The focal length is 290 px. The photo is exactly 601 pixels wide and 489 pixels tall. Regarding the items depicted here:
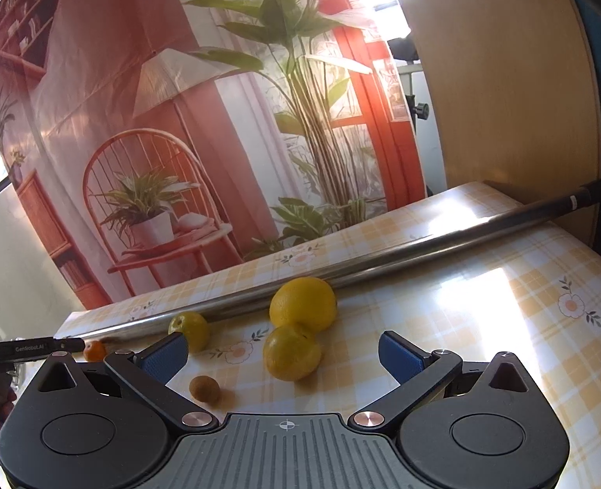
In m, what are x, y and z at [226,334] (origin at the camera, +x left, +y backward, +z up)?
(0.083, -0.310, -0.100)

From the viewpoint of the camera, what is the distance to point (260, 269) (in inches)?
16.30

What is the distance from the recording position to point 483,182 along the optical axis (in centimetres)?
44.8

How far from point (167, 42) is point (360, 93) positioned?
1.493 ft

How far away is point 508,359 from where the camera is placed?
0.240 feet

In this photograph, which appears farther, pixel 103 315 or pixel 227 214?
pixel 227 214

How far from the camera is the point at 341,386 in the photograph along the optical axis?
20.8 centimetres

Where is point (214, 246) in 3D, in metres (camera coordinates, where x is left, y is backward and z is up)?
(0.233, -0.768, -0.004)

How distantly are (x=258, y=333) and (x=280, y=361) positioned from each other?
3.57 inches

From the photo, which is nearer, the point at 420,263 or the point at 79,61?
the point at 420,263

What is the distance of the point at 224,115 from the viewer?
602mm

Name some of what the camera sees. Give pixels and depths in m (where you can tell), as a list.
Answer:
- large lemon (302,303): 0.244 m
- orange (94,351): 0.319 m
- small lemon (292,352): 0.208 m
- brown kiwi (204,389): 0.223 m
- metal pole (434,248): 0.287 m
- apple (189,329)

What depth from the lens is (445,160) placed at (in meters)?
0.495

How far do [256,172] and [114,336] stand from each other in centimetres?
47.3

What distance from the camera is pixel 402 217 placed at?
40.9 cm

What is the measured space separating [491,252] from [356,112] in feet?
1.451

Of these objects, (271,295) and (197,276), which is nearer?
(271,295)

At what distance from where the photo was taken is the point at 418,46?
0.386 meters
